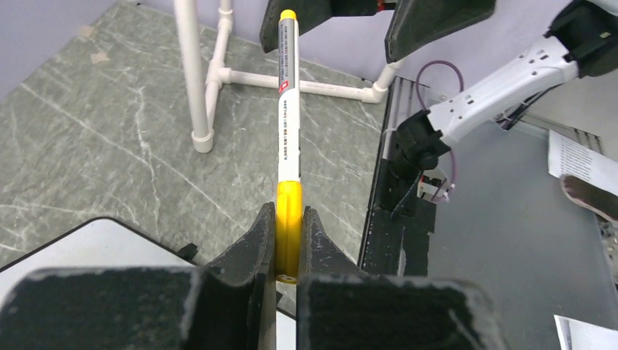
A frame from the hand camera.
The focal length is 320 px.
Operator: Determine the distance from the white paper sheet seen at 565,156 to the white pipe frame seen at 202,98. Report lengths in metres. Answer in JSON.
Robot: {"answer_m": 0.86}
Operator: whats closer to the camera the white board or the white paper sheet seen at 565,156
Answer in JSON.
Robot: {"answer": "white board"}
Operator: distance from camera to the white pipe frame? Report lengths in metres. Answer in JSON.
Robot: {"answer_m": 0.48}
